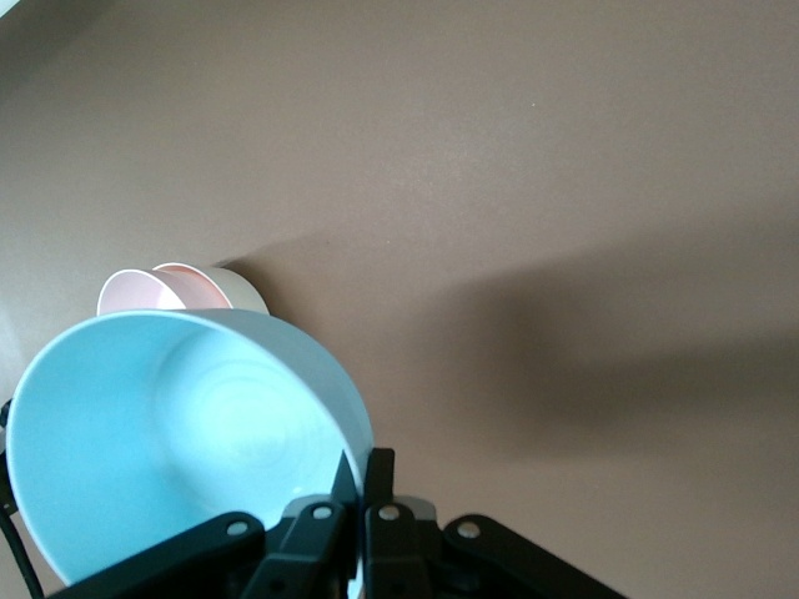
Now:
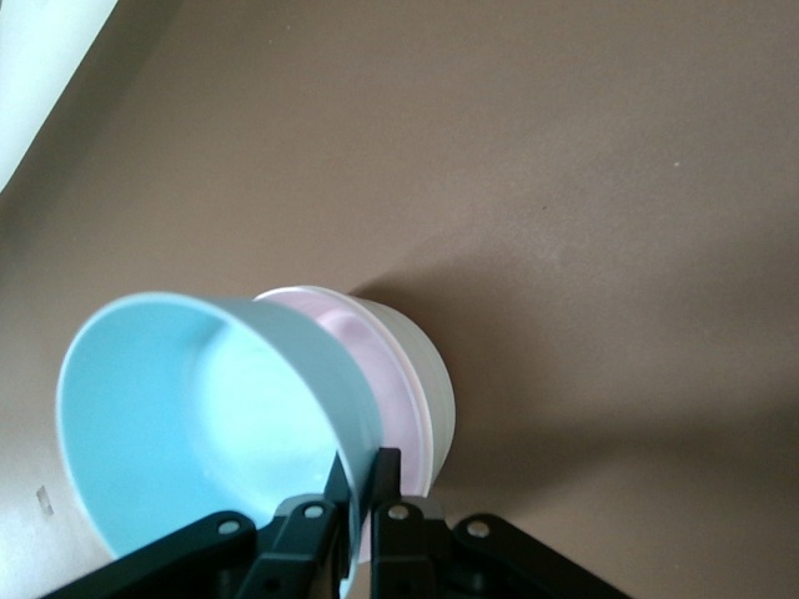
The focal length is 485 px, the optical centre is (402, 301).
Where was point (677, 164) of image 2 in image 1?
[388, 241]
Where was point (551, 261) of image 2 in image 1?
[325, 274]
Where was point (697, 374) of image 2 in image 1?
[381, 349]
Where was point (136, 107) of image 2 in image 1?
[65, 67]
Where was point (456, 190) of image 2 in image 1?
[282, 216]
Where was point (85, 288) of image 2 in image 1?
[16, 197]
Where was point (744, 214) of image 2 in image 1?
[411, 276]
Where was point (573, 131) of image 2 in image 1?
[345, 205]
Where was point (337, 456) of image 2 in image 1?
on the gripper
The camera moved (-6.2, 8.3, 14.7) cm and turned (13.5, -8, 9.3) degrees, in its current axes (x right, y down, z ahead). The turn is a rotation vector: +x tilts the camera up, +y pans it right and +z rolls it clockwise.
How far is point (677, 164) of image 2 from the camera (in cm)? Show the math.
Same point in image 1: (388, 241)
Lens distortion: small
Without the rotation = (388, 241) rotated by (-13.5, 8, -9.3) degrees = (456, 353)
Parallax in x = 456 - 677 = -221 px
Pixels from centre = 456 - 402 = 54 px
Depth = (focal length · move right - pixels from centre · move ahead) / parallax = (485 · (-6.2) - 54 · 14.7) / (-221) = (-3007 - 793.8) / (-221) = -3800.8 / (-221) = 17.2 cm
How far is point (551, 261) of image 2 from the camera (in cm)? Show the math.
Same point in image 1: (325, 274)
Lens distortion: small
Without the rotation = (325, 274) rotated by (-13.5, 8, -9.3) degrees = (399, 396)
Parallax in x = 399 - 551 = -152 px
Pixels from centre = 399 - 402 = -3 px
Depth = (focal length · move right - pixels from centre · move ahead) / parallax = (485 · (-6.2) - (-3) · 14.7) / (-152) = (-3007 - (-44.1)) / (-152) = -2962.9 / (-152) = 19.5 cm
